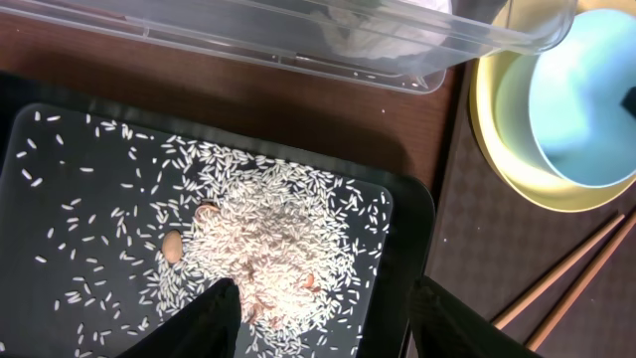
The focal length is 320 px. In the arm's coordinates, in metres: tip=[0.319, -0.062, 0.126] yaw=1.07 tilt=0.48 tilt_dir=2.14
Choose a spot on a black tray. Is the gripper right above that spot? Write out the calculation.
Black tray: at (23, 92)
Where the gripper would land: (273, 221)
Offset right in the picture ≈ -0.140 m
Offset up in the picture ≈ 0.076 m
Picture right, in the arm's axes = (cos(yaw), sin(yaw)) = (cos(1.07), sin(1.07)) = (0.480, 0.877)
Picture up, in the arm's axes = (-sin(yaw), cos(yaw)) = (-0.877, 0.480)
Move = offset right × picture right + offset up × picture up = -0.140 × (0.480, 0.877) + 0.076 × (-0.877, 0.480) = (-0.134, -0.086) m
New position = tip + move = (0.319, -0.062) + (-0.134, -0.086) = (0.185, -0.148) m
Distance to move = √((-0.134)² + (-0.086)²) = 0.159 m
Lined up (within 0.02 m)? 0.159 ≥ 0.02, so no
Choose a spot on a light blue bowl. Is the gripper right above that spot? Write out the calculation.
Light blue bowl: at (583, 76)
Where the gripper would land: (273, 221)
Offset right in the picture ≈ 0.248 m
Offset up in the picture ≈ 0.114 m
Picture right, in the arm's axes = (cos(yaw), sin(yaw)) = (cos(1.07), sin(1.07)) = (0.480, 0.877)
Picture up, in the arm's axes = (-sin(yaw), cos(yaw)) = (-0.877, 0.480)
Move = offset right × picture right + offset up × picture up = 0.248 × (0.480, 0.877) + 0.114 × (-0.877, 0.480) = (0.019, 0.272) m
New position = tip + move = (0.319, -0.062) + (0.019, 0.272) = (0.338, 0.210) m
Distance to move = √(0.019² + 0.272²) = 0.273 m
Lined up (within 0.02 m)? 0.273 ≥ 0.02, so no
